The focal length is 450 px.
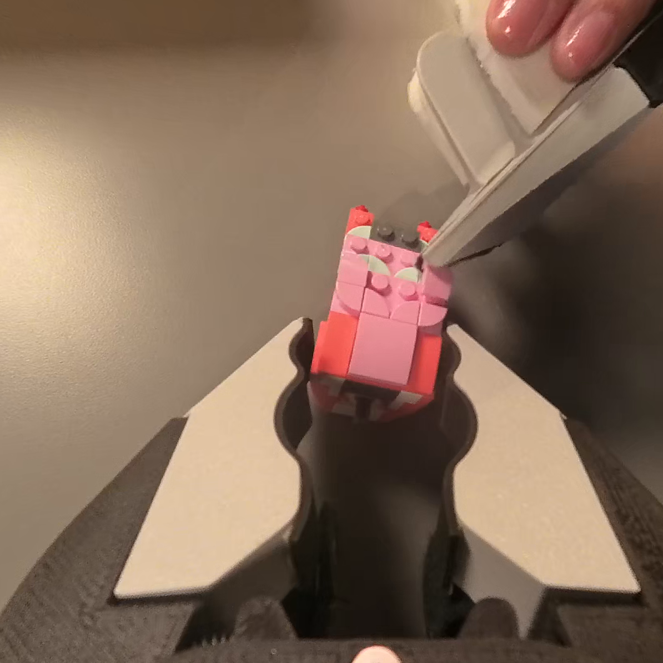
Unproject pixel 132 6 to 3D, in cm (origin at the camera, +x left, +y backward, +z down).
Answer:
(8.7, -23.2, -14.6)

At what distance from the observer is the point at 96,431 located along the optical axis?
0.144 metres

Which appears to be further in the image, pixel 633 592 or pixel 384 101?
pixel 384 101

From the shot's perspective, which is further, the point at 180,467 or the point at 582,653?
the point at 180,467

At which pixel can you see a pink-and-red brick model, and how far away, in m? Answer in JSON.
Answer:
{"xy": [386, 301], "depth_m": 0.129}

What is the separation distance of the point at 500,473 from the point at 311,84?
8.31 inches

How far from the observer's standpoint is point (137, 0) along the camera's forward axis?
0.767 feet

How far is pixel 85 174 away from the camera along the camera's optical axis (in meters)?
0.186

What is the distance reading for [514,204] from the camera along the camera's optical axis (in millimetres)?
120

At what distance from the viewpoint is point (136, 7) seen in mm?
232

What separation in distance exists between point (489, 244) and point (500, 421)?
2.35 inches

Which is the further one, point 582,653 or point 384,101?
point 384,101

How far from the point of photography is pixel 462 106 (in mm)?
146

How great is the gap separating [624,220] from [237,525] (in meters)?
0.238

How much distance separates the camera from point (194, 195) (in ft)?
0.619

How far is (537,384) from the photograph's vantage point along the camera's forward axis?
17.0 cm

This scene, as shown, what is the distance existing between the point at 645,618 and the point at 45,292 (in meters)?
0.181

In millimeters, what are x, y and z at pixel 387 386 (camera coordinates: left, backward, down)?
(-16, -119, 16)
